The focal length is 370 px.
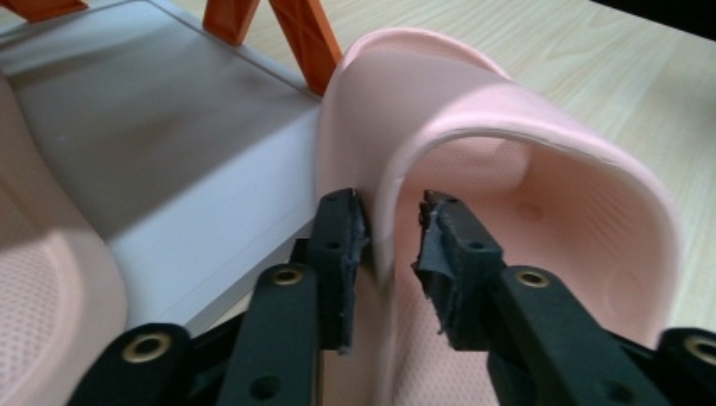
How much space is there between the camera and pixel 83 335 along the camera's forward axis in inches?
4.05

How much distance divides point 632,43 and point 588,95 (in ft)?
0.36

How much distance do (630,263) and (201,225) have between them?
0.507 feet

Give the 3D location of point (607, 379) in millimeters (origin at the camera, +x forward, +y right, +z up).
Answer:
(48, 33, -23)

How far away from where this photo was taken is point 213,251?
14.9 centimetres

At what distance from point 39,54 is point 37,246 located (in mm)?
185

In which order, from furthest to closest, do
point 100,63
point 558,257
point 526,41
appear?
point 526,41
point 100,63
point 558,257

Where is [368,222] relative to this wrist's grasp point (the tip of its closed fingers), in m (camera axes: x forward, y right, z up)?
(-0.020, -0.007, 0.003)

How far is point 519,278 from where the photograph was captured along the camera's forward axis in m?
0.07

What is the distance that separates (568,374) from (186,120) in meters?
0.20

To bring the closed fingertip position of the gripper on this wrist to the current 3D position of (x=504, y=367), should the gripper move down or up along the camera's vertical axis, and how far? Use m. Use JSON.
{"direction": "down", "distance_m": 0.023}

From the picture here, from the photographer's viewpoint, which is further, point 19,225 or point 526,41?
point 526,41

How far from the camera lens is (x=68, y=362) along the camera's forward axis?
0.323 feet

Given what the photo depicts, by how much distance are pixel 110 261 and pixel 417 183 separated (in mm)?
131

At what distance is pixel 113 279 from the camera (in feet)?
0.40

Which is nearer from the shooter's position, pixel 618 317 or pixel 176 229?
pixel 618 317

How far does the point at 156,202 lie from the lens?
0.16 meters

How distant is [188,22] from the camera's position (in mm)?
262

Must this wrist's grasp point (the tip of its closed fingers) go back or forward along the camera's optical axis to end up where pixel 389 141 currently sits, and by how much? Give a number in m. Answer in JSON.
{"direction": "back", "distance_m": 0.021}

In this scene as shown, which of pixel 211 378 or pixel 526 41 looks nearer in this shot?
pixel 211 378

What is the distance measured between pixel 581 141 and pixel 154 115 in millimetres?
200

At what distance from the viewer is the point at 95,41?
0.788 feet

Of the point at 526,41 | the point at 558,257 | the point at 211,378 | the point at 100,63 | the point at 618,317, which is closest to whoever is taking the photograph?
the point at 211,378

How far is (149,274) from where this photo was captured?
0.462 feet

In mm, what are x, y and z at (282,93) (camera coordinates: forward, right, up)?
(213, -44, 64)

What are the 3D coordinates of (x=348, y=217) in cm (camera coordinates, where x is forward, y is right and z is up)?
(9.0, -0.2, -0.3)

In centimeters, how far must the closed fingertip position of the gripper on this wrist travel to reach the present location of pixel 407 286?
4.5
